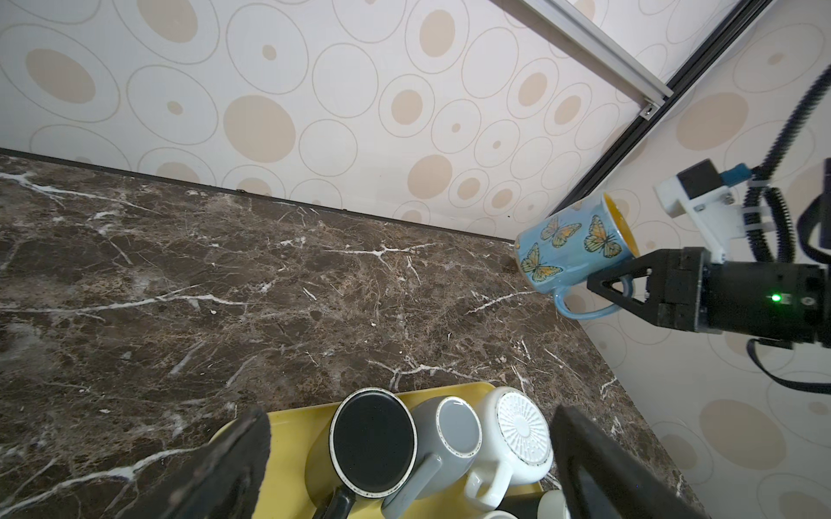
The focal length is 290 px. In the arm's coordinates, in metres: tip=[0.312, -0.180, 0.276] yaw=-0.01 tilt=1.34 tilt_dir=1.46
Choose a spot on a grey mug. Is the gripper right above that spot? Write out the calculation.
Grey mug: pixel (446, 418)
Going straight down, the gripper lands: below the picture
Offset right in the picture ~ 0.114 m
Offset up in the picture ~ 0.081 m
Picture right, in the arm's axes = (cos(yaw), sin(yaw)) = (cos(-0.01), sin(-0.01)) = (1.000, -0.010)
Picture up, in the arm's axes = (-sin(yaw), cos(yaw)) = (0.010, 1.000)
Move = offset right * picture right + offset up * picture up = 0.114 * (1.000, -0.010) + 0.081 * (0.010, 1.000) = (0.115, 0.080) m
Goal = tip + move = (0.312, -0.180) + (0.115, 0.080) = (0.427, -0.100) m
Length of the move = sqrt(0.115**2 + 0.080**2) = 0.140 m
Lined up (within 0.02 m)? 0.140 >= 0.02, so no
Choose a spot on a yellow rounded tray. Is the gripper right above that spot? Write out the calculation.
Yellow rounded tray: pixel (284, 501)
Going straight down, the gripper lands: below the picture
Offset right in the picture ~ -0.006 m
Offset up in the picture ~ 0.029 m
Picture right, in the arm's axes = (cos(yaw), sin(yaw)) = (cos(-0.01), sin(-0.01)) = (1.000, -0.010)
Picture up, in the arm's axes = (-sin(yaw), cos(yaw)) = (0.010, 1.000)
Move = offset right * picture right + offset up * picture up = -0.006 * (1.000, -0.010) + 0.029 * (0.010, 1.000) = (-0.006, 0.029) m
Goal = tip + move = (0.312, -0.180) + (-0.006, 0.029) = (0.306, -0.151) m
Length of the move = sqrt((-0.006)**2 + 0.029**2) = 0.030 m
Lined up (within 0.02 m)? 0.030 >= 0.02, so no
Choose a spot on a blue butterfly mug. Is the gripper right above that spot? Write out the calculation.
Blue butterfly mug: pixel (584, 240)
Going straight down, the gripper lands: below the picture
Offset right in the picture ~ 0.213 m
Offset up in the picture ~ 0.212 m
Picture right, in the arm's axes = (cos(yaw), sin(yaw)) = (cos(-0.01), sin(-0.01)) = (1.000, -0.010)
Picture up, in the arm's axes = (-sin(yaw), cos(yaw)) = (0.010, 1.000)
Move = offset right * picture right + offset up * picture up = 0.213 * (1.000, -0.010) + 0.212 * (0.010, 1.000) = (0.215, 0.210) m
Goal = tip + move = (0.312, -0.180) + (0.215, 0.210) = (0.527, 0.030) m
Length of the move = sqrt(0.215**2 + 0.210**2) = 0.301 m
Lined up (within 0.02 m)? 0.301 >= 0.02, so no
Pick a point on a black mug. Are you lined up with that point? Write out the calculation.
Black mug: pixel (362, 455)
Going straight down, the gripper lands: below the picture
Offset right in the picture ~ 0.036 m
Offset up in the picture ~ 0.044 m
Picture right, in the arm's axes = (cos(yaw), sin(yaw)) = (cos(-0.01), sin(-0.01)) = (1.000, -0.010)
Picture up, in the arm's axes = (-sin(yaw), cos(yaw)) = (0.010, 1.000)
Move = offset right * picture right + offset up * picture up = 0.036 * (1.000, -0.010) + 0.044 * (0.010, 1.000) = (0.036, 0.044) m
Goal = tip + move = (0.312, -0.180) + (0.036, 0.044) = (0.348, -0.136) m
Length of the move = sqrt(0.036**2 + 0.044**2) = 0.057 m
Lined up (within 0.02 m)? 0.057 >= 0.02, so no
